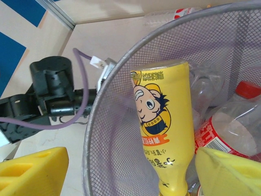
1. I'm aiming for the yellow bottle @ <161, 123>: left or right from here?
Right
